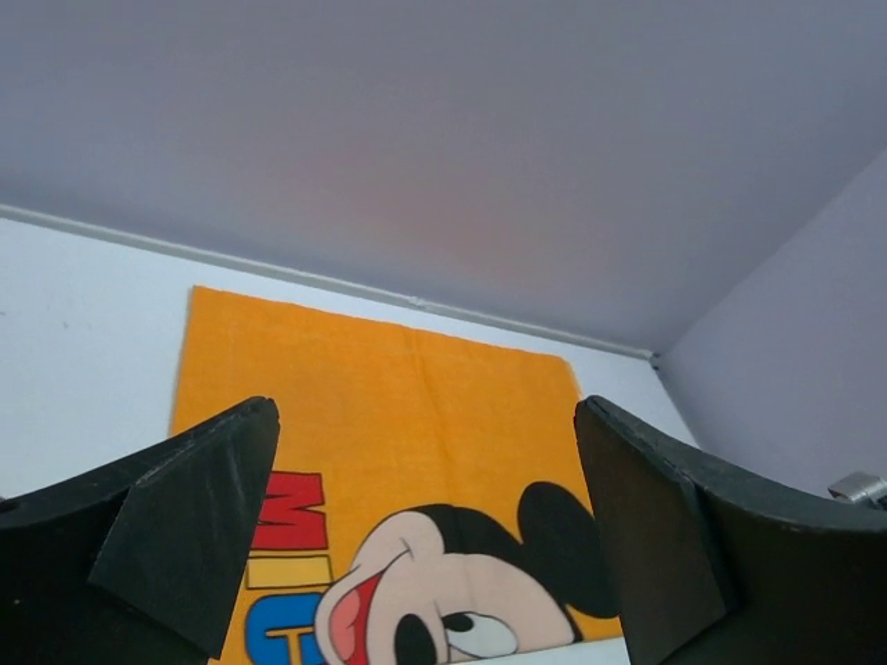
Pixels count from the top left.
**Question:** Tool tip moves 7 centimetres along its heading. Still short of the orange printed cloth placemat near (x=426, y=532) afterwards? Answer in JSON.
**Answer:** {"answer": true}

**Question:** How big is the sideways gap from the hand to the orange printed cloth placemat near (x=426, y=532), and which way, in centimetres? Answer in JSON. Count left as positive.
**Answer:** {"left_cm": 1.5}

